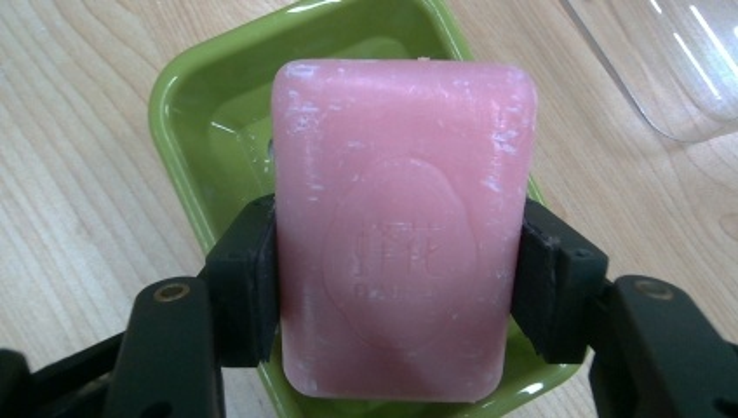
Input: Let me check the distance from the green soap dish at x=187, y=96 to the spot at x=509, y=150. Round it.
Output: In the real scene, the green soap dish at x=187, y=96 and the spot at x=509, y=150 are separated by 0.09 metres, point to point.
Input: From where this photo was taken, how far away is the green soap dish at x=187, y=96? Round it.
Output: The range from the camera to the green soap dish at x=187, y=96 is 0.11 metres.
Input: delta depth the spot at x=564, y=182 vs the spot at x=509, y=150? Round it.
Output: From the camera, the spot at x=564, y=182 is more distant than the spot at x=509, y=150 by 0.08 metres.
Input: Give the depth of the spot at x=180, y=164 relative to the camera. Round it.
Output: In camera coordinates, the spot at x=180, y=164 has a depth of 0.10 metres.
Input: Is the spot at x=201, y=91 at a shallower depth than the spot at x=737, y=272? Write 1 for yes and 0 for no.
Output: 1
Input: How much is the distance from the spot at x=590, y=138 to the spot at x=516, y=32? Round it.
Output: The 3D distance between the spot at x=590, y=138 and the spot at x=516, y=32 comes to 0.05 metres.
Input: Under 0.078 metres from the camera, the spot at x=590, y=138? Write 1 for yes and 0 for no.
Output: 0
